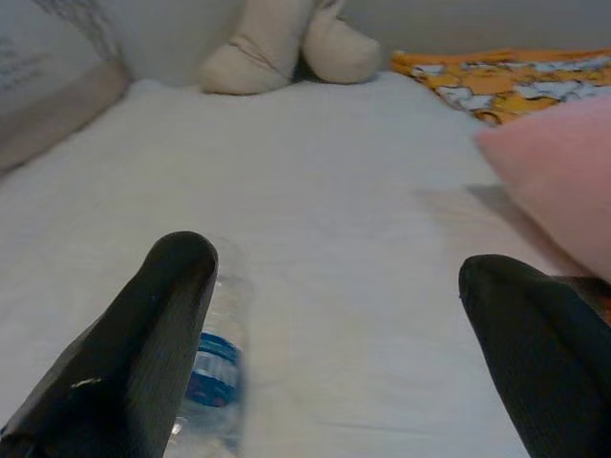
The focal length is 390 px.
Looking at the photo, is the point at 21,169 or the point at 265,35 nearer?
the point at 21,169

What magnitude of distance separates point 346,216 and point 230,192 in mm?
169

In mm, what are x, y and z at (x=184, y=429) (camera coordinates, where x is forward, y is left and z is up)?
(234, 74, -118)

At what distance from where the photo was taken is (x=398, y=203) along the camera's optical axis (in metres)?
0.490

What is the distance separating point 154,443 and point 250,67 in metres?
0.995

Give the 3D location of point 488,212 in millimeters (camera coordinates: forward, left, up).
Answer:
(461, -214, 24)

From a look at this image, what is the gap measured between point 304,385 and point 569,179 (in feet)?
0.940

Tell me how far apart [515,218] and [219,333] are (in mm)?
349

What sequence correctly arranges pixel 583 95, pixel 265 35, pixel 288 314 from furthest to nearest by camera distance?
pixel 265 35
pixel 583 95
pixel 288 314

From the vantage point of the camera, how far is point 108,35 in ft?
3.426

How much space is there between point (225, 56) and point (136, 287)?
1.010 meters

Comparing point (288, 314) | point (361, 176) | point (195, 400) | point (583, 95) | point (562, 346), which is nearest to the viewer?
point (562, 346)

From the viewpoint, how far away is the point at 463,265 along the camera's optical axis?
0.105 meters

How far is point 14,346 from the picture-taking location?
32.1cm

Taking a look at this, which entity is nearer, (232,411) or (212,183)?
(232,411)

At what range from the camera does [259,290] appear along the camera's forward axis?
14.34 inches

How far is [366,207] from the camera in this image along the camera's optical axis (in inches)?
19.19

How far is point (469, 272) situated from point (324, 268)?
0.291m

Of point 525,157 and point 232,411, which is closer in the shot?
point 232,411

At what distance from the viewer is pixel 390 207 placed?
1.588 feet

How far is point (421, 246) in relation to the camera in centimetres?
41.3

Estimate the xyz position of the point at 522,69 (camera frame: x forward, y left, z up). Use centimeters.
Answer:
(100.5, -55.7, 42.4)

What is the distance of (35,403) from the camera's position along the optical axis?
0.184 ft
